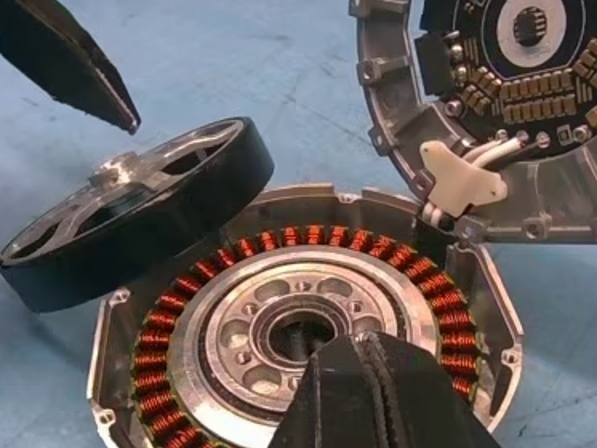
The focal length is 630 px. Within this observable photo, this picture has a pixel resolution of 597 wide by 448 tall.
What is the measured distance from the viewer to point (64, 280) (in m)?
0.153

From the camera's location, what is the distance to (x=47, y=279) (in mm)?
154

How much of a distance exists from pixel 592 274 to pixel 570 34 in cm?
8.2

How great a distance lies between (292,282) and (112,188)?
0.060m

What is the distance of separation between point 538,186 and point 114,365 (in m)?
0.104

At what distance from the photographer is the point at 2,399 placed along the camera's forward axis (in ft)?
0.568

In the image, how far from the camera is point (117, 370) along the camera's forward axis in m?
0.146

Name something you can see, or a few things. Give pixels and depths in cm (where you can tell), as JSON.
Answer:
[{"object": "lid", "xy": [564, 60], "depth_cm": 13.2}, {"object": "motor housing", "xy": [296, 362]}]

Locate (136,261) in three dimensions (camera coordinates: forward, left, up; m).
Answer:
(0.152, 0.039, -0.009)

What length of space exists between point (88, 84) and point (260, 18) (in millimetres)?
165

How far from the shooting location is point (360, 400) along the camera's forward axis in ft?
0.246

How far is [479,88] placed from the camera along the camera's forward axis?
151 millimetres

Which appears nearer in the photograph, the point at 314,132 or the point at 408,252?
the point at 408,252

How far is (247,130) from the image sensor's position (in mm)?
172

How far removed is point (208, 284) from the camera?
0.524 feet

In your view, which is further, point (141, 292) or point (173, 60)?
point (173, 60)

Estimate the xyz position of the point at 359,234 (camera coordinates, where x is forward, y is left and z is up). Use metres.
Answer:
(0.170, -0.016, -0.003)

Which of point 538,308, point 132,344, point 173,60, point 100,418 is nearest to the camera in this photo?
point 100,418
